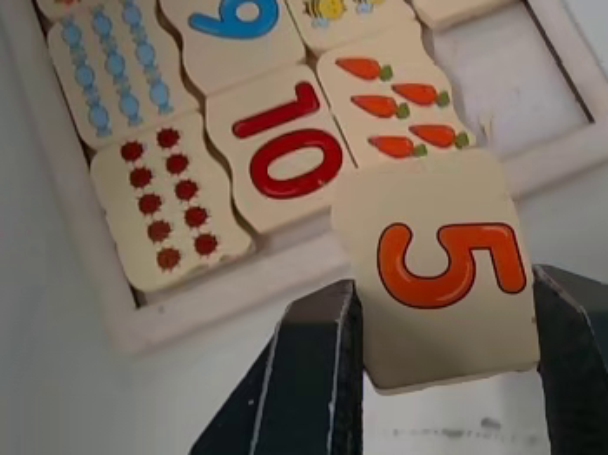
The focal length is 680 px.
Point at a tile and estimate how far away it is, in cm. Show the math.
Location: (426, 230)
Edges: (416, 159), (455, 378)
Apparent size = √((455 - 416)² + (378 - 159)²) = 222 px
Real size ≈ 3.4 cm
Distance from the camera = focal length × real size / apparent size = 680 × 3.4 / 222 = 10.4 cm
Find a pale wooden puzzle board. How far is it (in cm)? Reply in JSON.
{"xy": [504, 58], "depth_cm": 16.5}
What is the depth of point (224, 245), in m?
0.15
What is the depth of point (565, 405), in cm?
8.7
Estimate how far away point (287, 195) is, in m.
0.15
